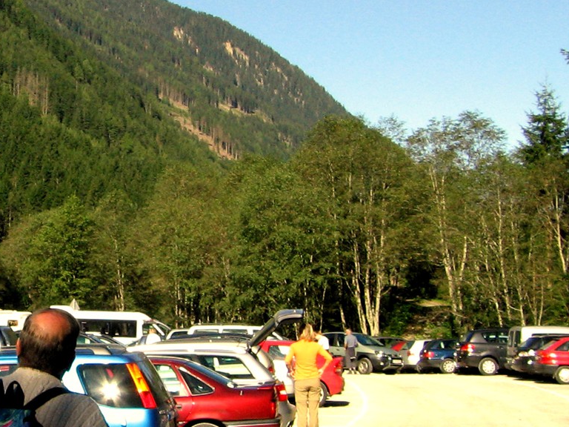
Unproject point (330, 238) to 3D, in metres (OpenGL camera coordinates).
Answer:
(2.69, -1.48, -59.56)

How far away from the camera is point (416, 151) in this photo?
188 feet

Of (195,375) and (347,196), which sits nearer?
(195,375)

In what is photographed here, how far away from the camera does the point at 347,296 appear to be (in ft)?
218

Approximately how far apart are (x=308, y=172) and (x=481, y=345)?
25551 millimetres

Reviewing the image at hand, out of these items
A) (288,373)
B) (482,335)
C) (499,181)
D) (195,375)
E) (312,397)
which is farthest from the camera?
(499,181)

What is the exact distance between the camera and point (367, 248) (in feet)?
201

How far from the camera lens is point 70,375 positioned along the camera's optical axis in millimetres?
9361

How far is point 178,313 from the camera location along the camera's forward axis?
253ft

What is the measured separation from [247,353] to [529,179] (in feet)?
135

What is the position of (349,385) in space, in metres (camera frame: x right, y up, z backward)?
(2.10, -5.63, -33.01)

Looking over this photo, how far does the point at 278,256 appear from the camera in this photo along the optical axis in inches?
2349

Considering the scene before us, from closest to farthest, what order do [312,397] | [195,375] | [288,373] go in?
1. [195,375]
2. [312,397]
3. [288,373]

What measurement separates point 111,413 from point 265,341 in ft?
60.6

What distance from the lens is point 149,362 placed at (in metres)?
10.2

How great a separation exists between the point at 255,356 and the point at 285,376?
179 inches

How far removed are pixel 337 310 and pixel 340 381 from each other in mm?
44385

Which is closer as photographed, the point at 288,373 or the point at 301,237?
the point at 288,373

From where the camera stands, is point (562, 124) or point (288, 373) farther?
point (562, 124)

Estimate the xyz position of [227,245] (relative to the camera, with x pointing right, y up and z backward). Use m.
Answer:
(-3.87, -2.16, -66.79)

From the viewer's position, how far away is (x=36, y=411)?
129 inches

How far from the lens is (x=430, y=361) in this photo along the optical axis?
143ft

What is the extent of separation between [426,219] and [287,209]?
8.04 m
